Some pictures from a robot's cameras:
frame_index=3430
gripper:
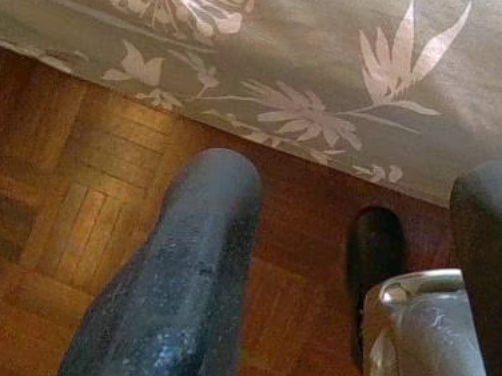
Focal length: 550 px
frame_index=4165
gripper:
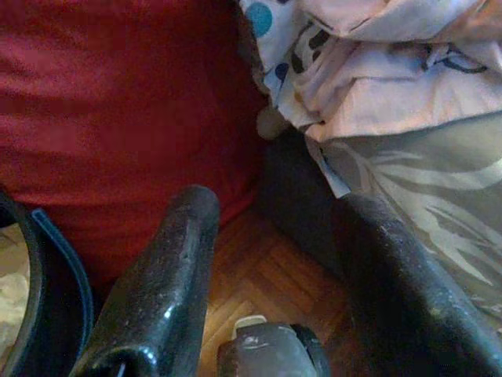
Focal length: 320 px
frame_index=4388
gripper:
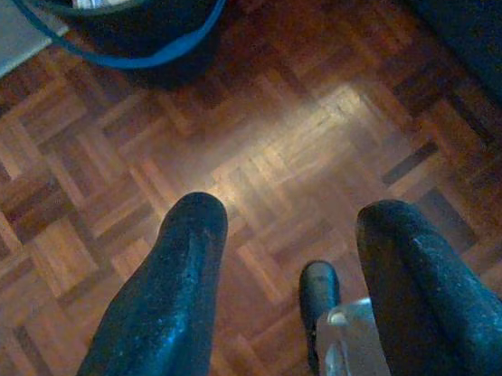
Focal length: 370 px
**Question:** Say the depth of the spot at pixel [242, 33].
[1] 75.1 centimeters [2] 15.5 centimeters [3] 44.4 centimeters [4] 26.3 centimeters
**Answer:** 1

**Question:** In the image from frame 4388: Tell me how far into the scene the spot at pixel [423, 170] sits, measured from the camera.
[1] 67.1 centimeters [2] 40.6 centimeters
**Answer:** 1

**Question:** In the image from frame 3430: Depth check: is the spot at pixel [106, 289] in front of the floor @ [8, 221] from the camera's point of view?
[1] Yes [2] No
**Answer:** 1

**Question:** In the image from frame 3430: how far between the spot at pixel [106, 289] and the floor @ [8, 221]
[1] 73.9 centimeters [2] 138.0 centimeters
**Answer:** 1

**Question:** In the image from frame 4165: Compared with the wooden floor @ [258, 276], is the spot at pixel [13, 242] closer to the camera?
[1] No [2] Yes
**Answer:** 2

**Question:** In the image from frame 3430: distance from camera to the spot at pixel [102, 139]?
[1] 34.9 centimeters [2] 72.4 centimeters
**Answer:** 2

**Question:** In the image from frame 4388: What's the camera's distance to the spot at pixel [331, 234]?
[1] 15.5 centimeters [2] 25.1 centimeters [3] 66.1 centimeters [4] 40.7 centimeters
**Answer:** 3

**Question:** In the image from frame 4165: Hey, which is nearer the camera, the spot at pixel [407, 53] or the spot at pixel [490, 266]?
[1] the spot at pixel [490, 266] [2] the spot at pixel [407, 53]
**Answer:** 2

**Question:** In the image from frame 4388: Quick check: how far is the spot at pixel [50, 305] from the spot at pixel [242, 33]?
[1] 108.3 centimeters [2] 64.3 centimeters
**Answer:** 2

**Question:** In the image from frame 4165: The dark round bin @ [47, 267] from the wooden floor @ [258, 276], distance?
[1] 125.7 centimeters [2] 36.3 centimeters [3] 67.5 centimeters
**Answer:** 2

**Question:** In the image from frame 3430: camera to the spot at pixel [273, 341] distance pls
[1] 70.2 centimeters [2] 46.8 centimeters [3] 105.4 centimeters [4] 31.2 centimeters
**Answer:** 1

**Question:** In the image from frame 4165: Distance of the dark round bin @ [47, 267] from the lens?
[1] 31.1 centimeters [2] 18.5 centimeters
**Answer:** 1

